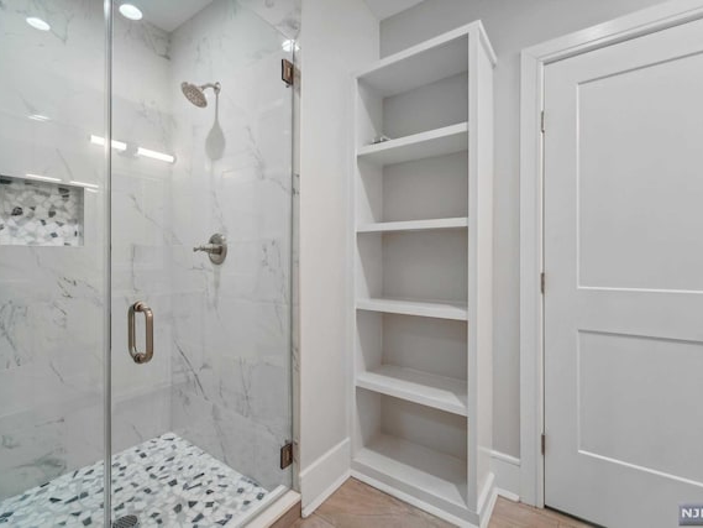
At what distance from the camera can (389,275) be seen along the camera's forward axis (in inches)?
80.0

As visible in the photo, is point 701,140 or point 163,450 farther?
point 163,450

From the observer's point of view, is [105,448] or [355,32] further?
[355,32]

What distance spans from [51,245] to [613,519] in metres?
2.73

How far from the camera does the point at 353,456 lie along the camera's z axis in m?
1.77

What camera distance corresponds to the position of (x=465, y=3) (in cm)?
177

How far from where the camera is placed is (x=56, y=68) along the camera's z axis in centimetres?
147

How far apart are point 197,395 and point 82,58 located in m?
1.67

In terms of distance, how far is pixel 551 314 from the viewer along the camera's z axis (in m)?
1.57

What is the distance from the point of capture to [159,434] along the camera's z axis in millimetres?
1641

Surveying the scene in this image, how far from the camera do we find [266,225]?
1.58 meters

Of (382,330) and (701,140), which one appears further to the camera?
(382,330)

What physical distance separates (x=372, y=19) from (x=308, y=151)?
106 centimetres

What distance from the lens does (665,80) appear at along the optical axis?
1.34 metres

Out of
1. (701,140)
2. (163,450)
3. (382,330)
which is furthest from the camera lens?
(382,330)

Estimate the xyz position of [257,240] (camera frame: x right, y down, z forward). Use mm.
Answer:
(-451, -112, 1587)

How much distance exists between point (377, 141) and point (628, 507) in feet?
6.48

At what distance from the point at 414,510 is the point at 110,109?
7.23 feet

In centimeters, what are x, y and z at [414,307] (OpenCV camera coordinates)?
(30, 21, 161)

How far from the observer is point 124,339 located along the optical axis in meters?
1.42

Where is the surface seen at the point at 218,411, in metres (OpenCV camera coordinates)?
(-0.66, 0.73, 1.64)

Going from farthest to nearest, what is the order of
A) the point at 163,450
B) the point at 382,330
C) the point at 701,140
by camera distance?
1. the point at 382,330
2. the point at 163,450
3. the point at 701,140

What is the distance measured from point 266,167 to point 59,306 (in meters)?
1.14
